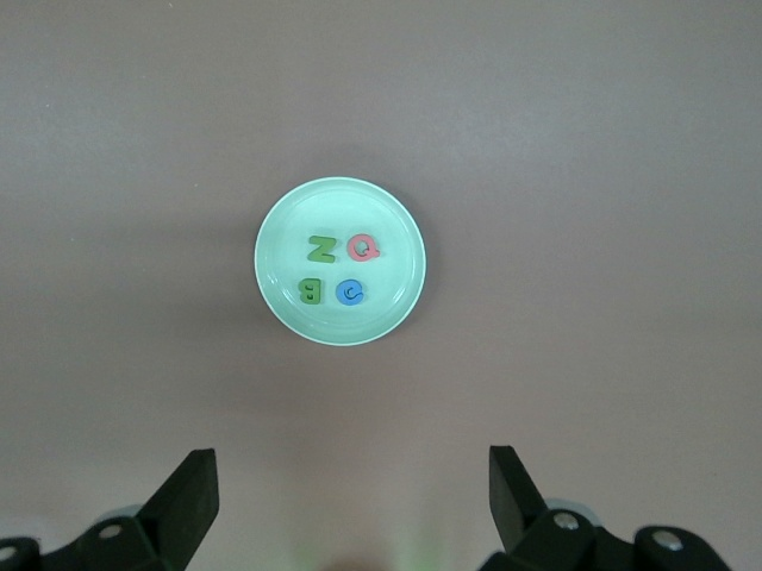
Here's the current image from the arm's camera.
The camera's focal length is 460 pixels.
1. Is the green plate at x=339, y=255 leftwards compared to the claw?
yes
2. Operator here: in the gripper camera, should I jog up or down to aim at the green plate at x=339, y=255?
up
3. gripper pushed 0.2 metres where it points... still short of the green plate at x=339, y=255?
yes
